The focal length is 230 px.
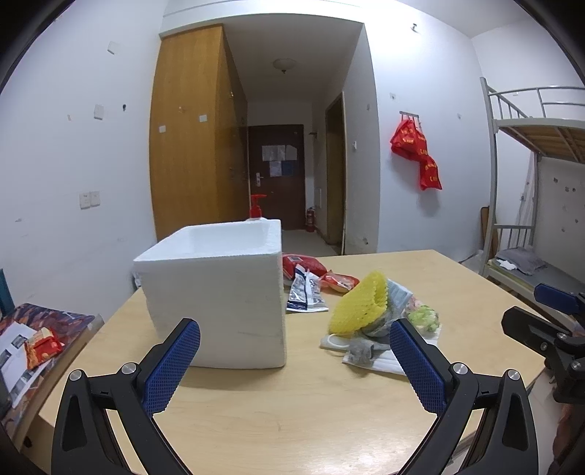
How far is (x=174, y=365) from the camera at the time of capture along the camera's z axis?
0.250 feet

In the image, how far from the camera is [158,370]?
0.210 ft

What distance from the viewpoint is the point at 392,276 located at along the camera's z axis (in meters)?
0.52

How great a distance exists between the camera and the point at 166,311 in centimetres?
23.2

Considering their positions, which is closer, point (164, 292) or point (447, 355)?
point (164, 292)

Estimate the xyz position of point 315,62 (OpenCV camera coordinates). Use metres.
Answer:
(0.276, -2.418, 2.061)

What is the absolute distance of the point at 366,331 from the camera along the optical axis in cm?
29.2

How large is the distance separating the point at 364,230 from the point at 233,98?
2.09 m

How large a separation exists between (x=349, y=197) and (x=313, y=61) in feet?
6.07

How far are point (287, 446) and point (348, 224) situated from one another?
7.983 feet

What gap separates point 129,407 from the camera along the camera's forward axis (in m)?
0.04

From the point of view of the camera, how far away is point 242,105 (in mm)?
2843

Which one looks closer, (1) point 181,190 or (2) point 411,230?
(1) point 181,190

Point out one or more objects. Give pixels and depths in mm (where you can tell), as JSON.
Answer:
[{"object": "yellow foam net", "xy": [360, 307]}, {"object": "open white foam box", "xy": [219, 289], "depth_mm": 225}]

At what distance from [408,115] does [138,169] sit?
7.205 feet

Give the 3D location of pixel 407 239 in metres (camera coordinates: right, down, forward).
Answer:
(0.986, -0.130, 1.785)

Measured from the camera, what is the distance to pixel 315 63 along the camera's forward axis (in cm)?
207.1

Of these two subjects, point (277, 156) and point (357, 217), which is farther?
point (277, 156)
